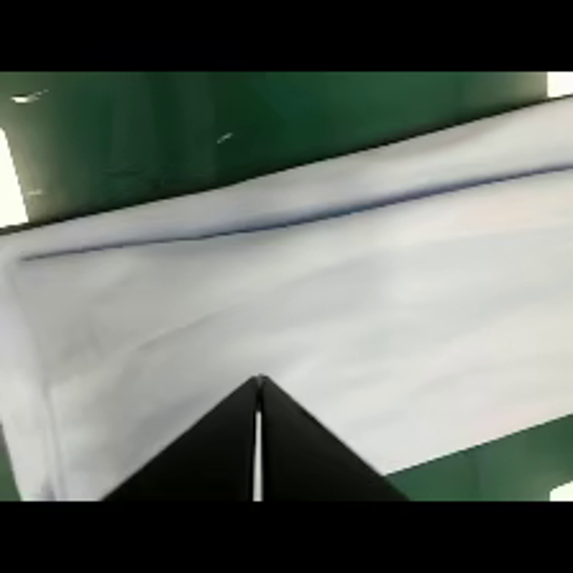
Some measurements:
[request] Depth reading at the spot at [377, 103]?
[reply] 10.0 inches
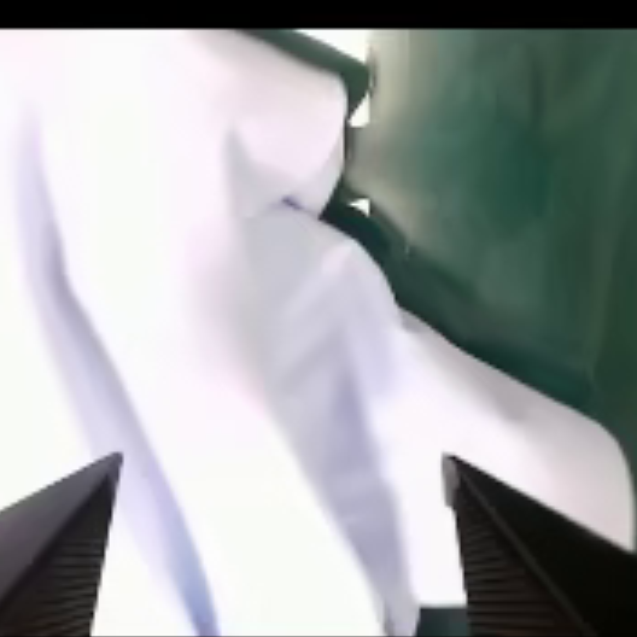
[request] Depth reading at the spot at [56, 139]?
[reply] 9.8 inches
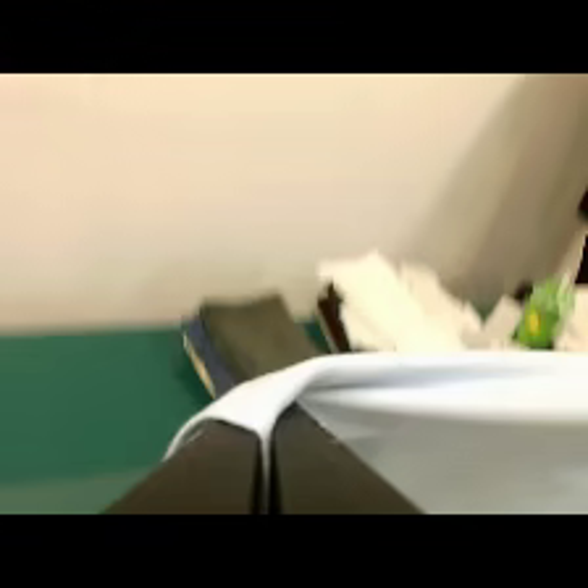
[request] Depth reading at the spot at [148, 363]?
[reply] 40.6 inches
